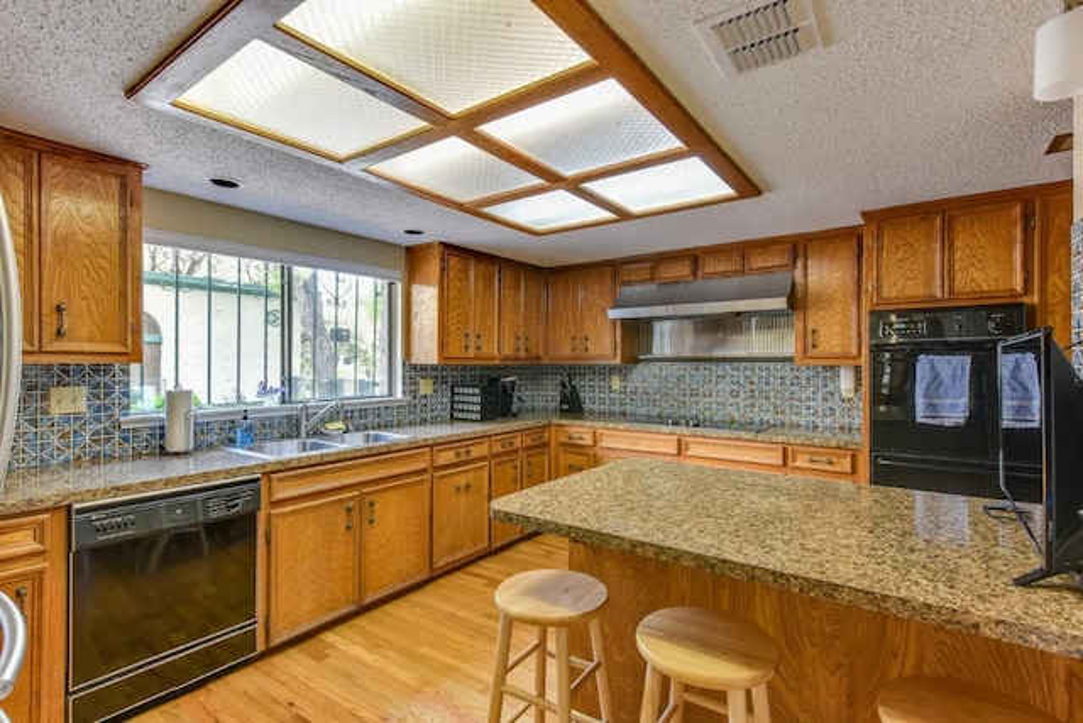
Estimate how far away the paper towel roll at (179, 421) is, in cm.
255.3
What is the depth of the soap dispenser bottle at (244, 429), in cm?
291.1
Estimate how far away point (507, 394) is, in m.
4.383
